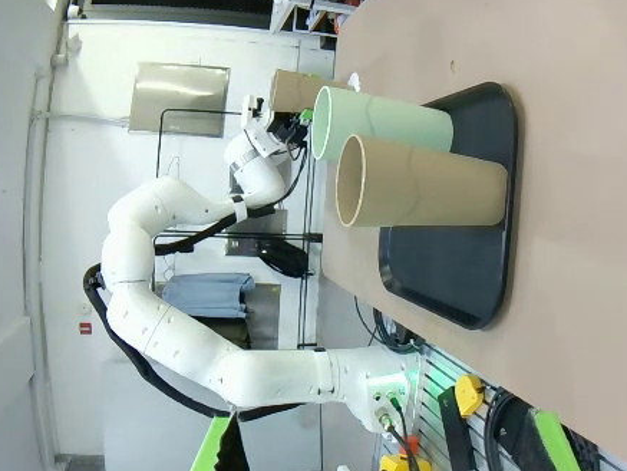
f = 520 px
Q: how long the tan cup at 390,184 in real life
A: 167 mm
